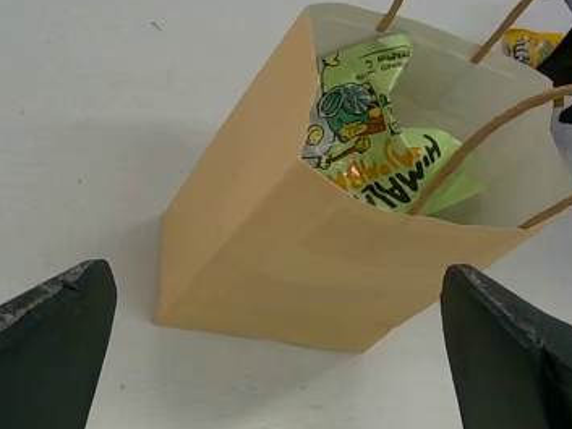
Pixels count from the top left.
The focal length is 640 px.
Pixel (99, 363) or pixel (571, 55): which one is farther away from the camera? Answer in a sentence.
Between pixel (99, 363) and pixel (571, 55), the more distant from the lens is pixel (571, 55).
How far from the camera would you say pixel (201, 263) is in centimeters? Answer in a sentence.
The camera's distance to pixel (201, 263) comes out to 32.5 cm.
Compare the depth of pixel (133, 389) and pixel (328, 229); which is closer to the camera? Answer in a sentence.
Between pixel (328, 229) and pixel (133, 389), the nearer to the camera turns out to be pixel (328, 229).
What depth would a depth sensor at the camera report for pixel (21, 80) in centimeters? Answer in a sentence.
Pixel (21, 80) sits 44.3 cm from the camera.
